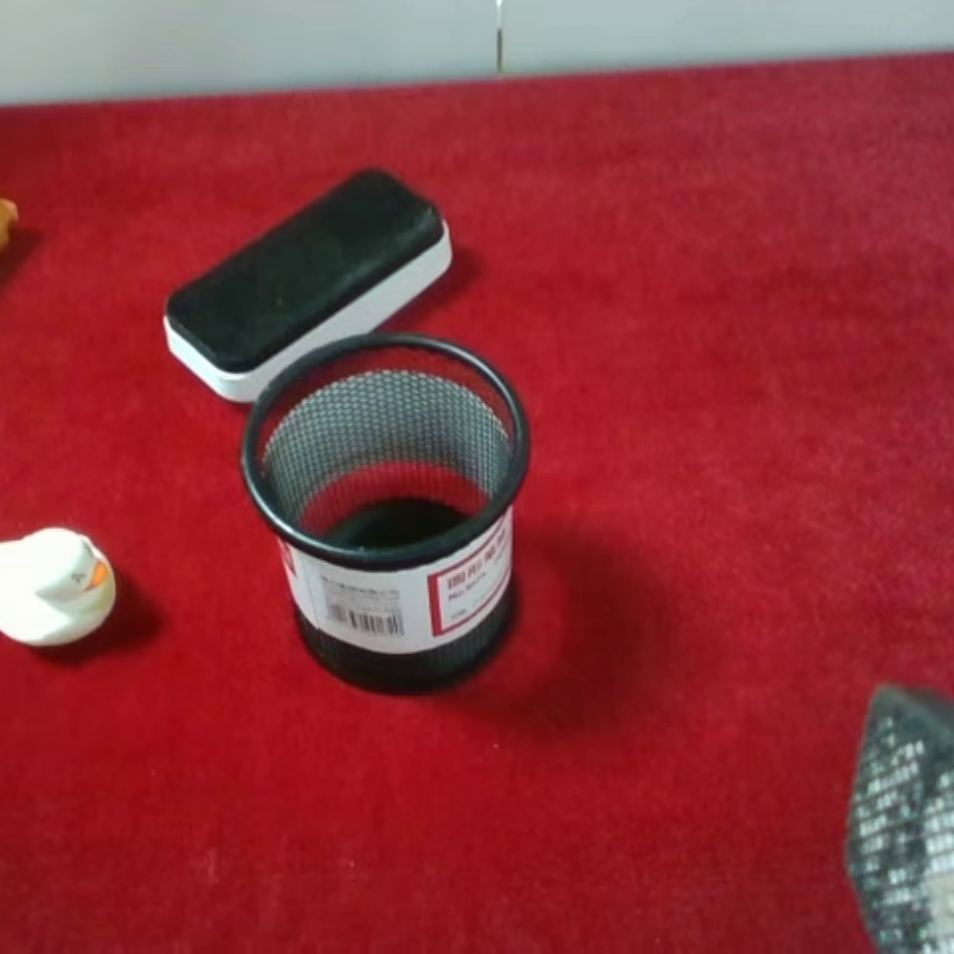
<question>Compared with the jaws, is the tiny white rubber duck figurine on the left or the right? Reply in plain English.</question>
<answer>Pretty sure it's left.</answer>
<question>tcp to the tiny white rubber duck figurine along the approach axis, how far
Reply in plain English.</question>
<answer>0.279 meters forward.</answer>
